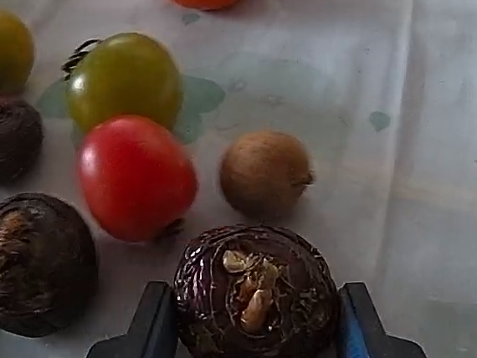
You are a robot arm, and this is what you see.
Which is the more compact object in reality, the dark brown fruit at <255, 293> or the small brown fruit at <264, 168>?
[a] the dark brown fruit
[b] the small brown fruit
-> b
Horizontally in the photo, is the path from the red tomato at <139, 180> to the small brown fruit at <264, 168> to the right or to the left?
[a] left
[b] right
-> b
To bring the dark brown fruit at <255, 293> to the red tomato at <139, 180>, is the motion to the right or to the left in the image?
[a] left
[b] right
-> a
Is the red tomato at <139, 180> narrow enough for a 7 cm grip?
[a] Yes
[b] No
-> a
Determine whether the red tomato at <139, 180> is down or up from the dark brown fruit at <255, 293> in the image.
[a] up
[b] down
-> a
The dark brown fruit at <255, 293> doesn't move. Which direction in the frame, up or down, does the small brown fruit at <264, 168> have to travel to reach it?
[a] down
[b] up
-> a
